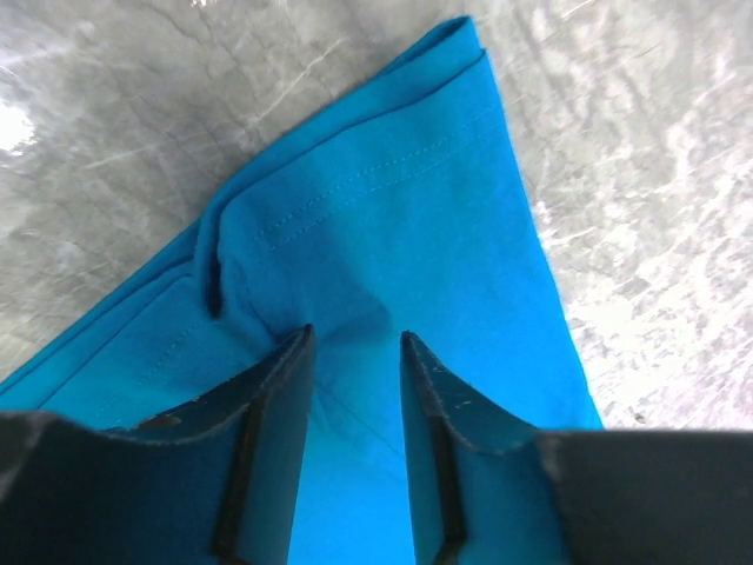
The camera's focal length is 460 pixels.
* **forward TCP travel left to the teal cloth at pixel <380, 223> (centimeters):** 2.9
